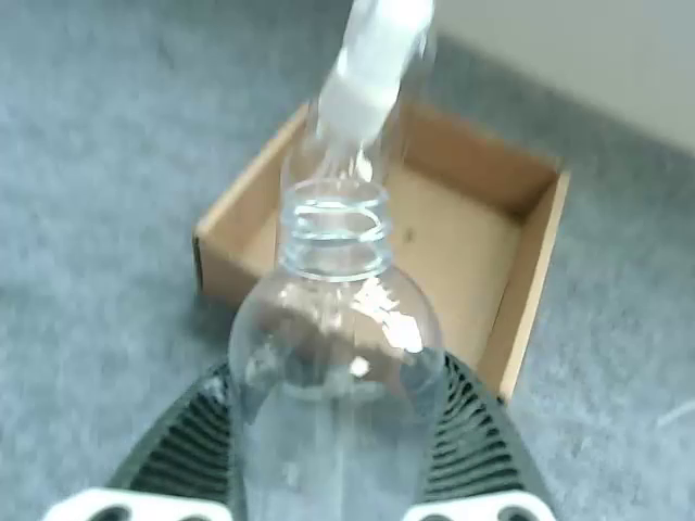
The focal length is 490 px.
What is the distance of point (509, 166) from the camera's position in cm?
29.9

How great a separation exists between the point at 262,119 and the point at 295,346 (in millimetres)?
266

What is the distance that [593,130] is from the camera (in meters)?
0.399

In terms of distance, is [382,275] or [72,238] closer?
[382,275]

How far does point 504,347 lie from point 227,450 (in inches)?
6.39

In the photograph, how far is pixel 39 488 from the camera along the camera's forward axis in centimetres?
18.6

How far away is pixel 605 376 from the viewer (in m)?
0.263

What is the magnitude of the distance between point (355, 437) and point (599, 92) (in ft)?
1.352

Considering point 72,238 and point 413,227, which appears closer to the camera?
point 72,238

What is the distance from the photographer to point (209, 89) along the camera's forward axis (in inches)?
13.36

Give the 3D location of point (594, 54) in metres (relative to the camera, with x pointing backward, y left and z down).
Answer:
(-0.395, -0.189, -0.166)

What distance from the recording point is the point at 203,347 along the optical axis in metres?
0.231

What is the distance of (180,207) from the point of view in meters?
0.277

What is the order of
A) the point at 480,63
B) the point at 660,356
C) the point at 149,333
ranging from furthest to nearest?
1. the point at 480,63
2. the point at 660,356
3. the point at 149,333

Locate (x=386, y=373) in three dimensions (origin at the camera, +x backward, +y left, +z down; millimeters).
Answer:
(-97, -5, 22)

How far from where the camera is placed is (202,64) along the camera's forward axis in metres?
0.354

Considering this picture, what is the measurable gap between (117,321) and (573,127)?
14.10 inches

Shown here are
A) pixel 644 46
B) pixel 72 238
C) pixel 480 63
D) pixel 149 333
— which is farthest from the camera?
pixel 480 63

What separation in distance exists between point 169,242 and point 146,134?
0.283 feet

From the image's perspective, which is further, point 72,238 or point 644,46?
point 644,46

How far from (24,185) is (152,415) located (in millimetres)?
153

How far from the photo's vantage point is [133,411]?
0.684 ft

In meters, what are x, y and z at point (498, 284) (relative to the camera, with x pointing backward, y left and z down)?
(-0.285, -0.081, 0.014)
